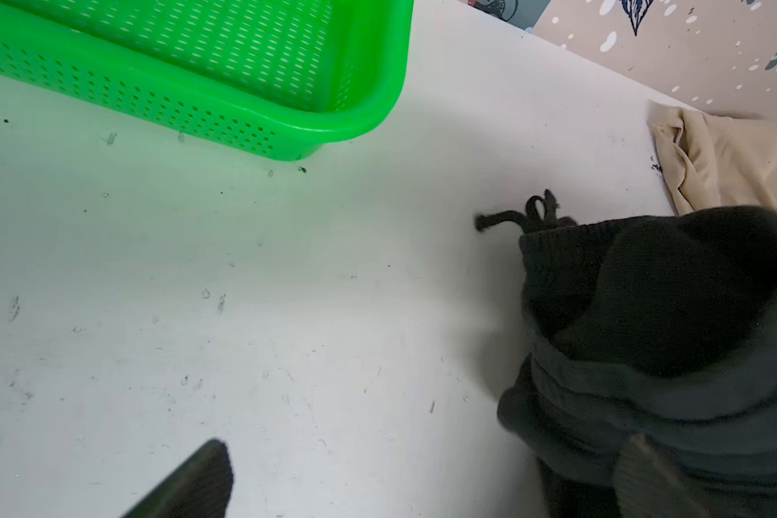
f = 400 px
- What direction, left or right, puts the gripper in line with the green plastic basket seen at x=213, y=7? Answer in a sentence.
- To grasp the green plastic basket seen at x=213, y=7, the jaws have to slide left.
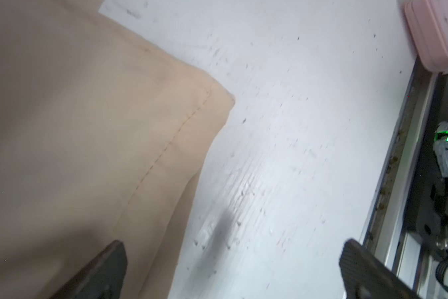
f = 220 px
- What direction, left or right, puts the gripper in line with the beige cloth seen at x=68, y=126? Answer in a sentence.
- To grasp the beige cloth seen at x=68, y=126, the jaws have to slide left.
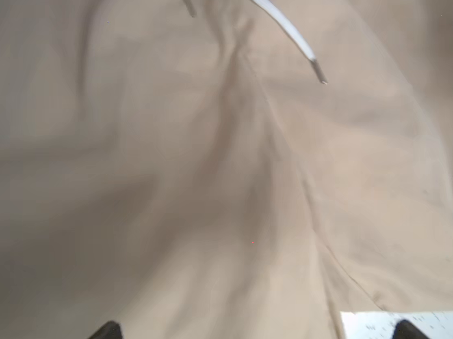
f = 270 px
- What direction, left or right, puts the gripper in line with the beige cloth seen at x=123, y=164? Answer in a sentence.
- To grasp the beige cloth seen at x=123, y=164, the jaws have to slide left.
